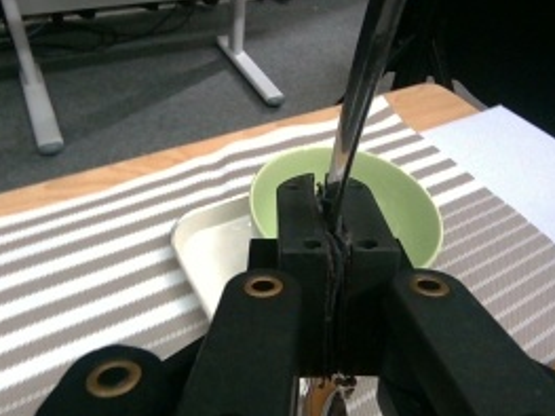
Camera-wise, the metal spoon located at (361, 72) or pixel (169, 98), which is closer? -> metal spoon located at (361, 72)
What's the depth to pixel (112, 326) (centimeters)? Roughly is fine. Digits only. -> 28
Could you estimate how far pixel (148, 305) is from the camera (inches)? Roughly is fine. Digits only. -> 12
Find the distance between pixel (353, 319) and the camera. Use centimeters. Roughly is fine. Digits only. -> 8
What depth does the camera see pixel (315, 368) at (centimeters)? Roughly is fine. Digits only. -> 9
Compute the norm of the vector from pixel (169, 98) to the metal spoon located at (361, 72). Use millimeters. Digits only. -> 1555
